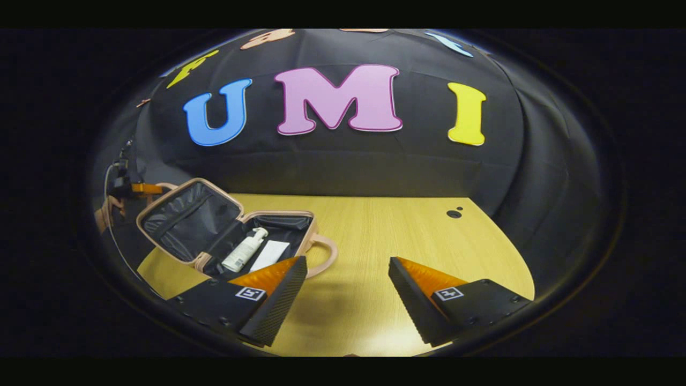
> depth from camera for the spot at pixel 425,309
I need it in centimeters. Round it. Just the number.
6
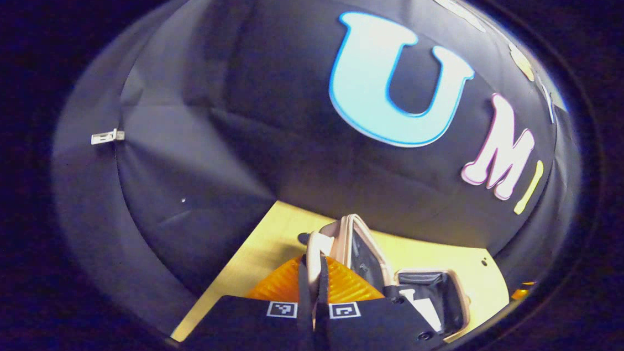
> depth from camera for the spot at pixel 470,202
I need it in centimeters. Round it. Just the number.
38
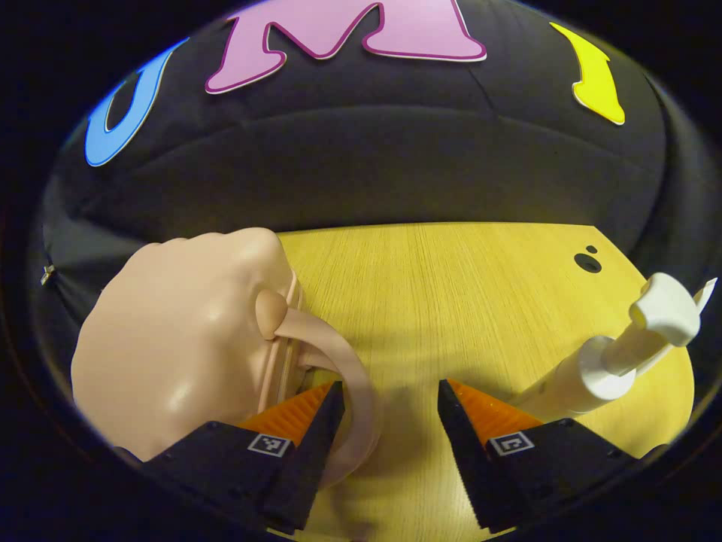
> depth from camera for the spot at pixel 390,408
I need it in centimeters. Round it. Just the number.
18
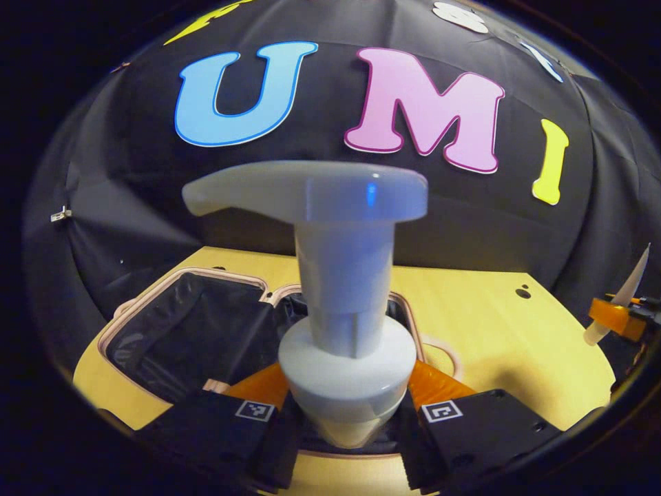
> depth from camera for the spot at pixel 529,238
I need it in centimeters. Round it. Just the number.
47
